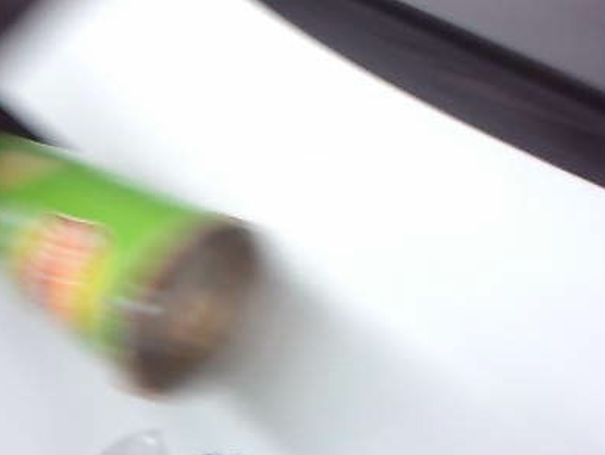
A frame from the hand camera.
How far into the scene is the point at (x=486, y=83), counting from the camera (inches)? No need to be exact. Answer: The distance from the camera to the point at (x=486, y=83) is 45 in.
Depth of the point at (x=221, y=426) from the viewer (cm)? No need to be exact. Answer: From where the picture was taken, the point at (x=221, y=426) is about 33 cm away.
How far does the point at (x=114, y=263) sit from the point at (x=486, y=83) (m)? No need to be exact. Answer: Measured in 3D, the distance from the point at (x=486, y=83) to the point at (x=114, y=263) is 1.01 m.
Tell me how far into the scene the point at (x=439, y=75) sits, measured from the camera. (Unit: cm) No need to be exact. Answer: Looking through the camera, the point at (x=439, y=75) is about 119 cm away.
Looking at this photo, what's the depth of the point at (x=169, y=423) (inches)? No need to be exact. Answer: In this image, the depth of the point at (x=169, y=423) is roughly 14 in.
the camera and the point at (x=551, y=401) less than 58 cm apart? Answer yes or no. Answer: Yes.
